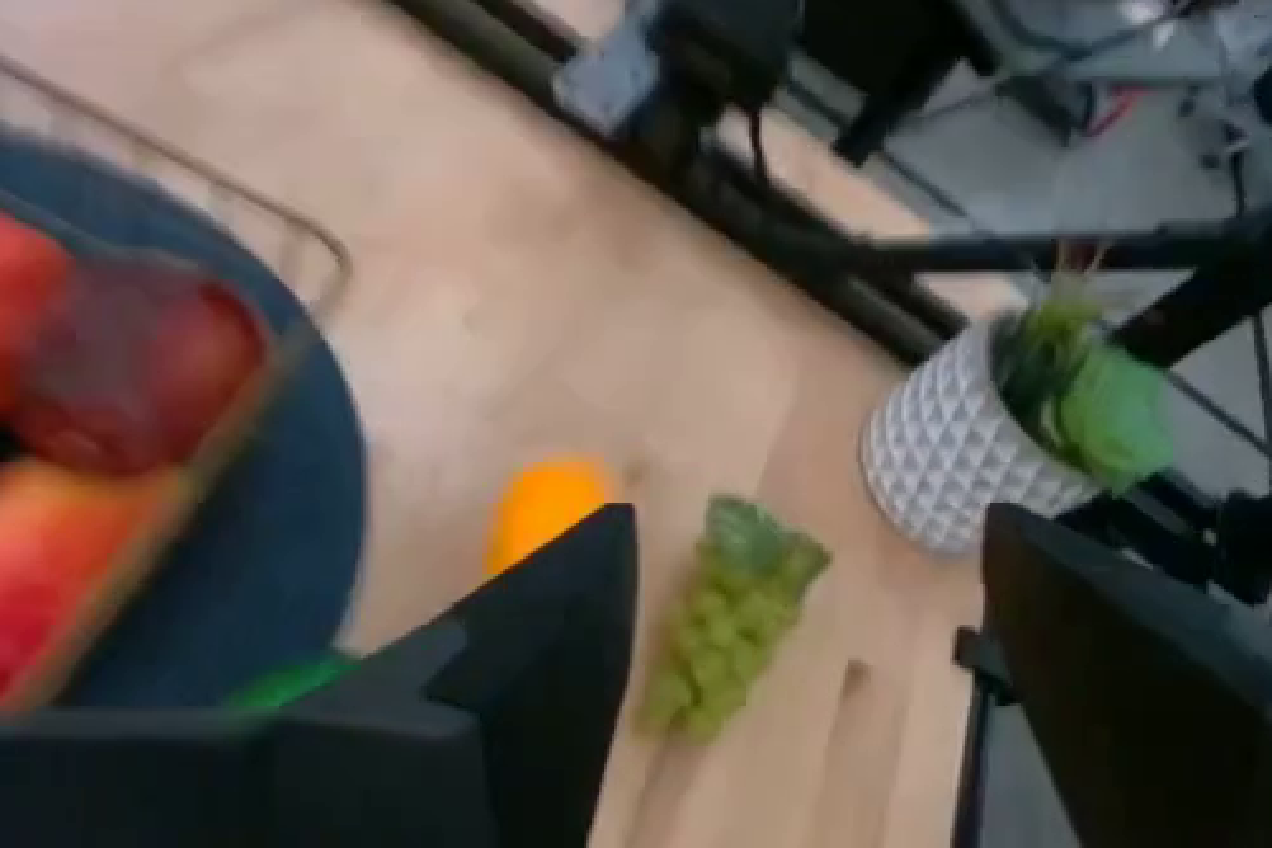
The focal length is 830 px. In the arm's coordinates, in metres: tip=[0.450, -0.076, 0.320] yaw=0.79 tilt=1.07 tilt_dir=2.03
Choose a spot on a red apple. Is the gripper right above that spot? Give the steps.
Red apple: pixel (148, 354)
Where the gripper would land: (363, 845)
Error right in the image ≈ -0.122 m
Error up in the image ≈ 0.129 m
Image right, in the arm's axes = (cos(yaw), sin(yaw)) = (cos(0.79), sin(0.79)) = (0.704, 0.710)
Image up, in the arm's axes = (-sin(yaw), cos(yaw)) = (-0.710, 0.704)
Move = error right × image right + error up × image up = -0.122 × (0.704, 0.710) + 0.129 × (-0.710, 0.704) = (-0.177, 0.004) m
Target = tip + move = (0.450, -0.076) + (-0.177, 0.004) = (0.273, -0.072) m
Distance to move = √((-0.177)² + 0.004²) = 0.177 m
Lined up (within 0.02 m)? 0.177 ≥ 0.02, so no
